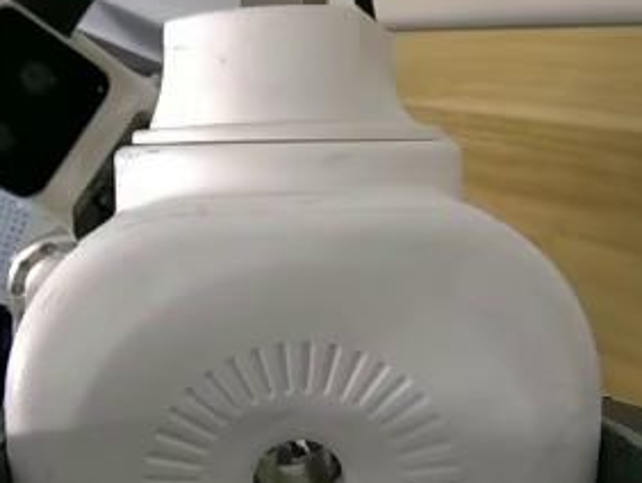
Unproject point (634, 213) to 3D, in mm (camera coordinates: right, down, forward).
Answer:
(143, -12, 427)

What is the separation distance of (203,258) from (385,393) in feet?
0.067

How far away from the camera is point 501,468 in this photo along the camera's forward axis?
3.20 inches

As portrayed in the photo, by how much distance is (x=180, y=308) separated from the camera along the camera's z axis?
7.7cm

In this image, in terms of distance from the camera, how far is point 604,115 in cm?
46.6

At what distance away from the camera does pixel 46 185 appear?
0.257m

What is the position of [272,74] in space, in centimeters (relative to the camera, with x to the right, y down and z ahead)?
(-0.5, -1.6, 8.8)

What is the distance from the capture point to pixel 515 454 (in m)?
0.081

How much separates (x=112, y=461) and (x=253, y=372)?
0.015 meters

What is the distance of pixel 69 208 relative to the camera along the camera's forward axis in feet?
0.871

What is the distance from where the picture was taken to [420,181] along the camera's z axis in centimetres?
8.7

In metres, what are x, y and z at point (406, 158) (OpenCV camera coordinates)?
(0.008, -0.008, 0.087)

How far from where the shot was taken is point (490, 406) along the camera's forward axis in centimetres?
8.0

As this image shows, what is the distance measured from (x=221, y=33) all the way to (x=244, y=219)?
2.1 centimetres

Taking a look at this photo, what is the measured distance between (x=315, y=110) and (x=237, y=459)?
3.4cm

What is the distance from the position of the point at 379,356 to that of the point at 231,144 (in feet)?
0.080

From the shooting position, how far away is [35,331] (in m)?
0.078
